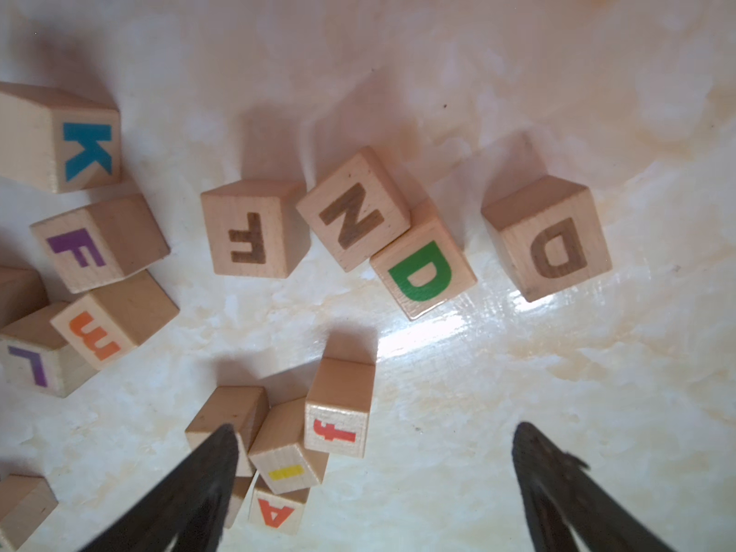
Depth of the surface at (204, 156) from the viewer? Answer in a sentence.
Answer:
The depth of the surface at (204, 156) is 13.3cm.
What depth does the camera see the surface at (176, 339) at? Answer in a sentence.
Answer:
The estimated depth of the surface at (176, 339) from the camera is 17.2cm.
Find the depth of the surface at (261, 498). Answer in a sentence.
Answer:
From the look of it, the surface at (261, 498) is 16.7cm from the camera.
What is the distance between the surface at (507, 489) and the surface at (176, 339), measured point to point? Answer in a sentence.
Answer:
The distance separating the surface at (507, 489) and the surface at (176, 339) is roughly 21.0cm.
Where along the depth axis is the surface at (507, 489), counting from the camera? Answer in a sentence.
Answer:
The surface at (507, 489) has a depth from the camera of 19.0cm.
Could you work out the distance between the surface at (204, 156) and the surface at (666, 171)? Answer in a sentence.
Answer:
A straight line from the surface at (204, 156) to the surface at (666, 171) would be 18.8cm long.
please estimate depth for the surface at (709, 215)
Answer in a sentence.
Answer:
The camera is separated from the surface at (709, 215) by 12.2cm.
